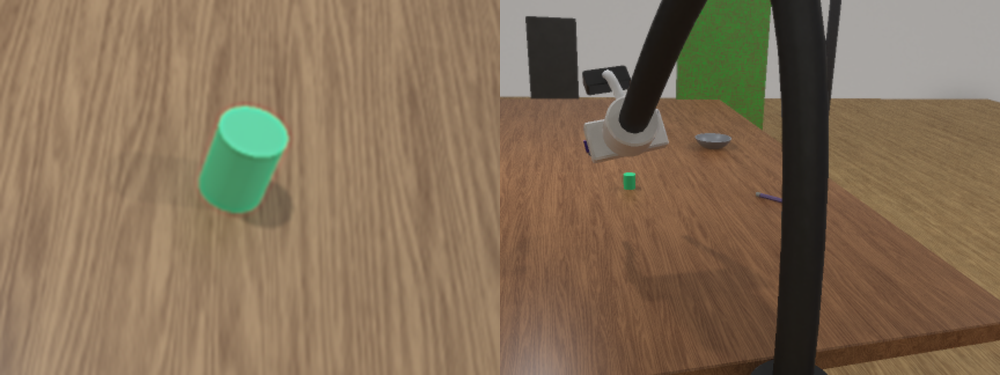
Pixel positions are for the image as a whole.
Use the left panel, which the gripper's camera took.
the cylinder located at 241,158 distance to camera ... 0.321 metres
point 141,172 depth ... 0.341 metres
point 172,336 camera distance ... 0.297 metres
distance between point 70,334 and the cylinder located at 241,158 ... 0.085 metres
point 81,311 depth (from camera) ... 0.293 metres
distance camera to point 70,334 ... 0.286 metres
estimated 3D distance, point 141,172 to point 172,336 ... 0.071 metres
